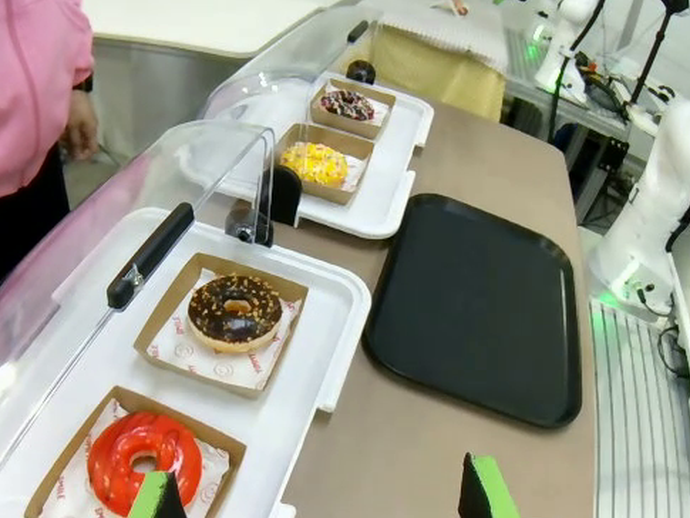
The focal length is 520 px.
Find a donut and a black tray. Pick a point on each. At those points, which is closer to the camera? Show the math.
Donut: pixel (235, 309), depth: about 51.3 cm
Black tray: pixel (473, 316), depth: about 59.2 cm
Comparison: 51.3 < 59.2
Answer: donut
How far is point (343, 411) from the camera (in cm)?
48.5
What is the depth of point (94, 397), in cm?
45.8
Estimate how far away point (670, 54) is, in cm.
198.2
